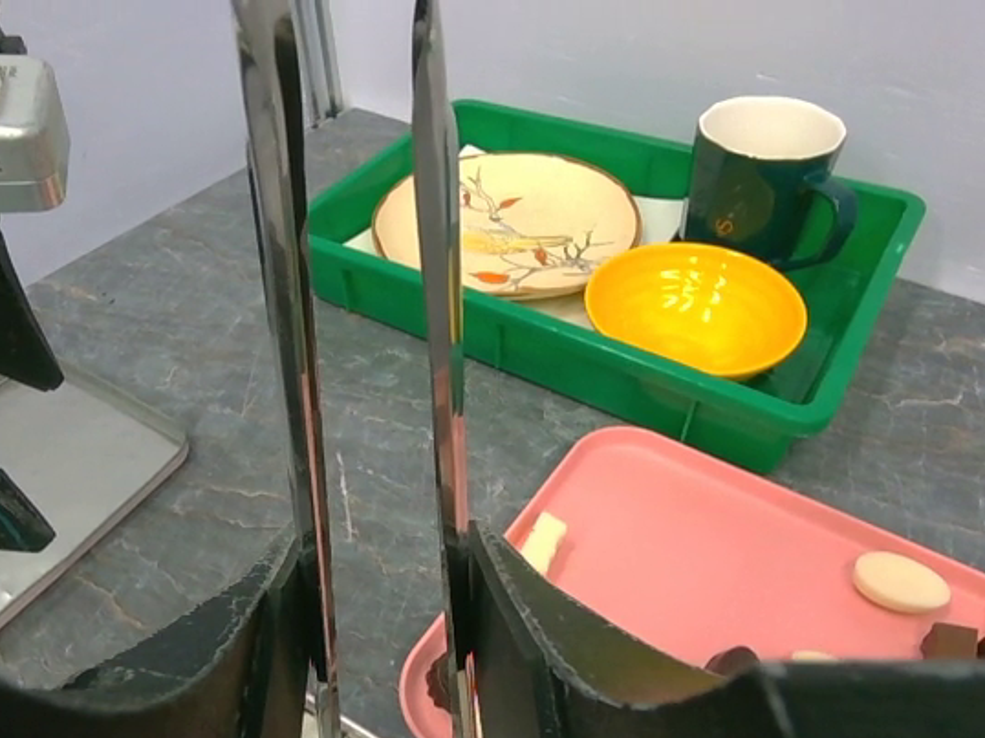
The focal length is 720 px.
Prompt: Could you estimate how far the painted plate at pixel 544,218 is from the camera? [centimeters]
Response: Approximately 55.4 centimetres.

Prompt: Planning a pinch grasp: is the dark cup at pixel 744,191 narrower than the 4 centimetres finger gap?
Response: No.

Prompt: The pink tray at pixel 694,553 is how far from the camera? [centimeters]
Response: Approximately 36.8 centimetres.

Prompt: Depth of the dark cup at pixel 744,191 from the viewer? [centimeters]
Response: Approximately 43.3 centimetres.

